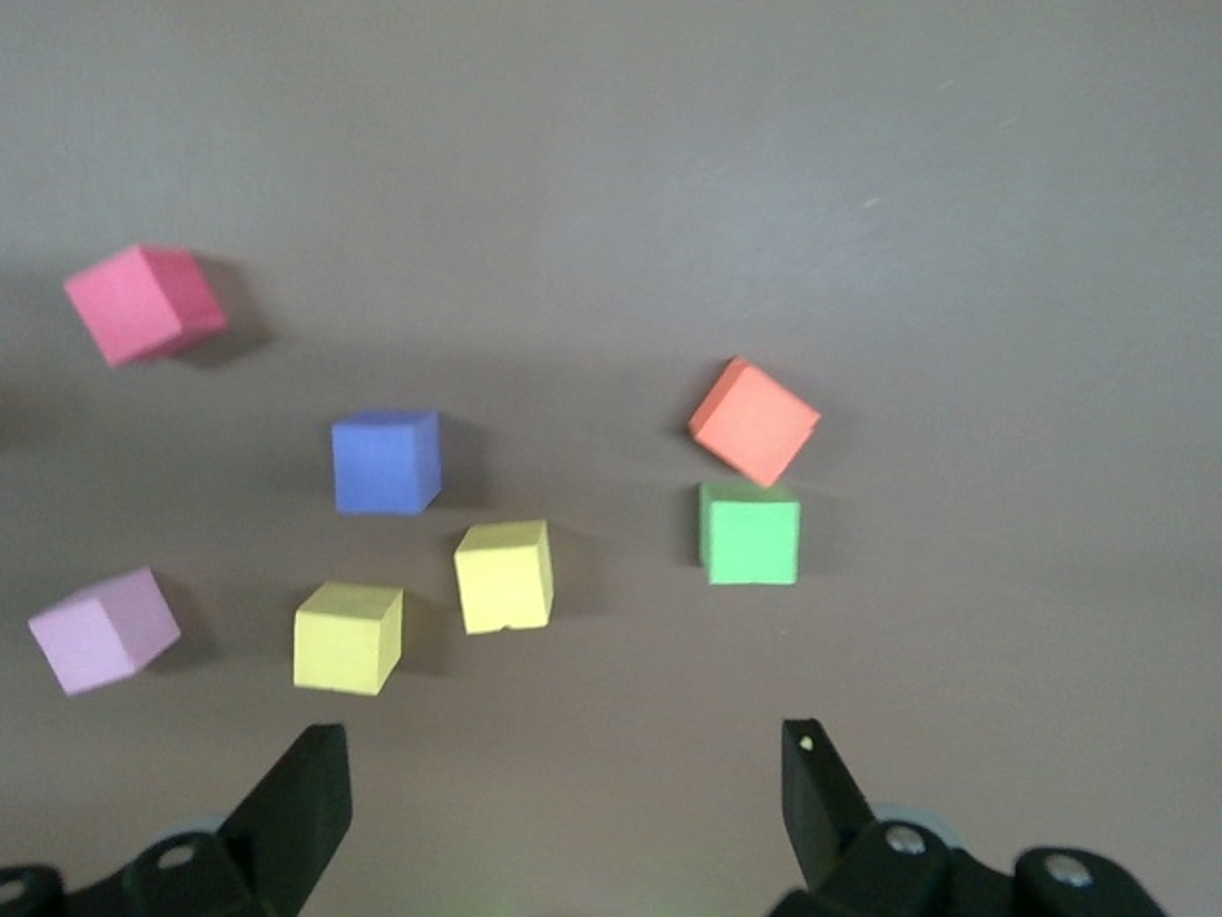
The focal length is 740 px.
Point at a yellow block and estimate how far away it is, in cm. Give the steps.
Position in the image: (350, 625)
Edge pixels: (295, 632), (401, 644)
Size in the image = √((401 - 295)² + (644 - 632)²) = 107 px
Actual size ≈ 7.9 cm
Depth = focal length · actual size / size in the image = 740 · 7.9 / 107 = 54.6 cm
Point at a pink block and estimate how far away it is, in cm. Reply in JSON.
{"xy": [146, 304], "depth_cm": 48.1}
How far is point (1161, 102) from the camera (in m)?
0.486
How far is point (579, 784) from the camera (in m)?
0.619
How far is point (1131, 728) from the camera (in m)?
0.589
